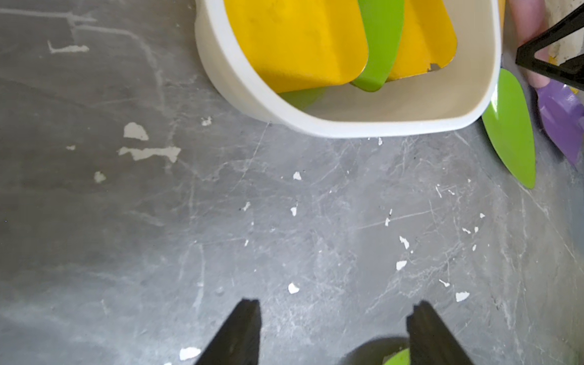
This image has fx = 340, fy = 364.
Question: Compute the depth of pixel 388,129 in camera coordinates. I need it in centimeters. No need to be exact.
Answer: 13 cm

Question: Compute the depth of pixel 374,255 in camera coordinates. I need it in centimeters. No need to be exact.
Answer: 22 cm

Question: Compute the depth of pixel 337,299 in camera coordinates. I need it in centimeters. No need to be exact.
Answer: 21 cm

